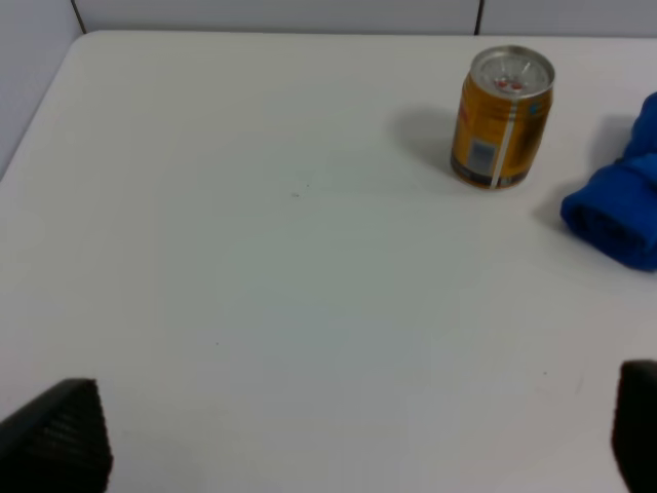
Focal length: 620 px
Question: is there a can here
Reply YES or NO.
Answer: YES.

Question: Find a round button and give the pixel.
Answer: I can't tell, because I don't see any round button.

